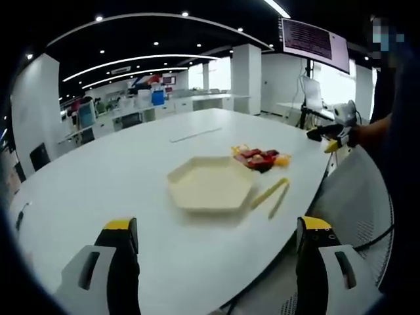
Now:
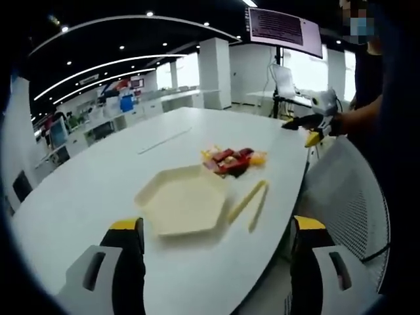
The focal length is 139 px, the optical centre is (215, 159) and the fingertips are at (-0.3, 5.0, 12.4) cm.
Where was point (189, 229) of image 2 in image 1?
[216, 206]
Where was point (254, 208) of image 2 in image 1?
[274, 200]
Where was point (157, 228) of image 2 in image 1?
[184, 204]
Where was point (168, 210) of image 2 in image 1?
[197, 190]
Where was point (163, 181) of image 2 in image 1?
[194, 166]
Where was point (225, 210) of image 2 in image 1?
[249, 197]
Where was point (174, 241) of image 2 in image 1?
[199, 217]
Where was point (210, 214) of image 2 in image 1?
[236, 198]
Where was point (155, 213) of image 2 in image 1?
[184, 191]
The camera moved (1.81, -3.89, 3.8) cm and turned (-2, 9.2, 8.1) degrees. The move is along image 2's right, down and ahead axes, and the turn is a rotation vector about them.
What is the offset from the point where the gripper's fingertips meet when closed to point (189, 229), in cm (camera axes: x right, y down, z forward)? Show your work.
In image 1: (216, 206)
Lens distortion: too large to triangulate
Depth ≈ 21.8 cm
Right of the camera ≈ -4.5 cm
Down from the camera ≈ 12.2 cm
Offset = (right, down, depth) − fingertips = (-4.5, 12.2, 21.8) − (-0.3, 5.0, 12.4) = (-4.2, 7.2, 9.4) cm
Between the fingers? no
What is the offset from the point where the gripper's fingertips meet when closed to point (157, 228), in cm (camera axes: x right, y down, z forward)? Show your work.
In image 1: (184, 204)
Lens distortion: too large to triangulate
Depth ≈ 23.2 cm
Right of the camera ≈ -11.5 cm
Down from the camera ≈ 13.6 cm
Offset = (right, down, depth) − fingertips = (-11.5, 13.6, 23.2) − (-0.3, 5.0, 12.4) = (-11.2, 8.6, 10.8) cm
Between the fingers? no
